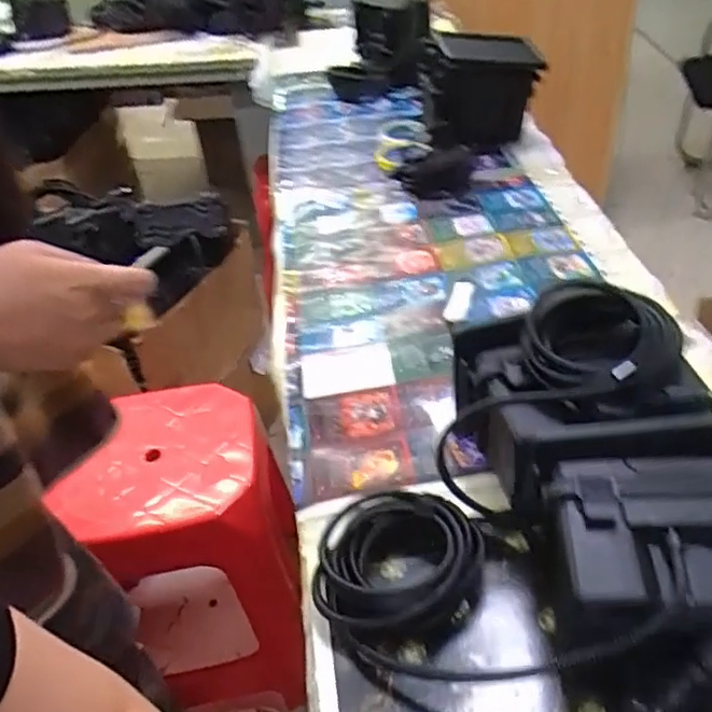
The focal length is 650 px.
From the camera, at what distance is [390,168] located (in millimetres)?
1040

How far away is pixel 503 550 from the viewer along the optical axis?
0.49 meters

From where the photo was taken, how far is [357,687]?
16.66 inches

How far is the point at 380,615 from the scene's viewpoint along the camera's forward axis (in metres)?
0.43

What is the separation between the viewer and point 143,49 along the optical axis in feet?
5.75

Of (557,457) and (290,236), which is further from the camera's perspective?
(290,236)

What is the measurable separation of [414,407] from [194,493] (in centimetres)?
46.1

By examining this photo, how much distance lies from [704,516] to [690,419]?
7.1cm

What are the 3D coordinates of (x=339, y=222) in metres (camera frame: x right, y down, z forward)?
(-0.019, -0.186, 0.954)

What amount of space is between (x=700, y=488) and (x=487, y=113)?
31.93 inches

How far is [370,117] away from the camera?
4.154 feet

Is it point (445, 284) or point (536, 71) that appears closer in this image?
point (445, 284)

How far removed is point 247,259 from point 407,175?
53.2 cm

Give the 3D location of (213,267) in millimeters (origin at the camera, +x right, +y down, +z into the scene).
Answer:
(-272, -166, 1331)

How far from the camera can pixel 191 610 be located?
1.26 meters

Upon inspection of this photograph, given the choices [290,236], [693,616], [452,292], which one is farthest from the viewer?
[290,236]

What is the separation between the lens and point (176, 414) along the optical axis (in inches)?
41.31

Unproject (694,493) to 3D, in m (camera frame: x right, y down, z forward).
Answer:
(0.216, 0.088, 0.391)

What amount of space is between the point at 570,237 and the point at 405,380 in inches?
13.09

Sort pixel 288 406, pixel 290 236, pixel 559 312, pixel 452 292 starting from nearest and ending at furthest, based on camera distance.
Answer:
pixel 559 312, pixel 288 406, pixel 452 292, pixel 290 236

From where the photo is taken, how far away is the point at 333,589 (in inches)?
18.18

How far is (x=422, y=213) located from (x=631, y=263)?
0.30 metres

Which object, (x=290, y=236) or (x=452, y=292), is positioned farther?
(x=290, y=236)
